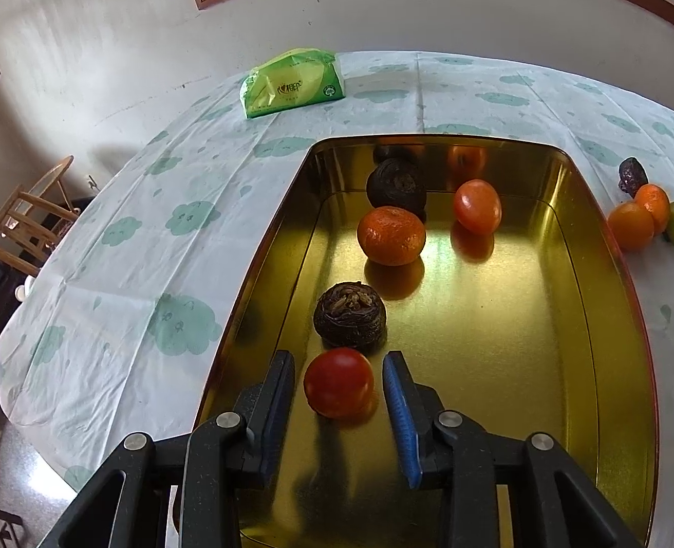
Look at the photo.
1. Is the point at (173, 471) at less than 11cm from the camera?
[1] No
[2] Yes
[2]
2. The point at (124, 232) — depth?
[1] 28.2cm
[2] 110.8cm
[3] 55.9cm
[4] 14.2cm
[1]
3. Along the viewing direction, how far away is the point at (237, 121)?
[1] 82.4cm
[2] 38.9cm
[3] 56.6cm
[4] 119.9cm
[2]
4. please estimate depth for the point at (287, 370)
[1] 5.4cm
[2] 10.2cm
[2]
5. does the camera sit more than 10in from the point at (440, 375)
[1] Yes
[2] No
[2]
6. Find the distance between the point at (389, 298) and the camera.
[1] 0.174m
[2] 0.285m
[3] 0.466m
[1]
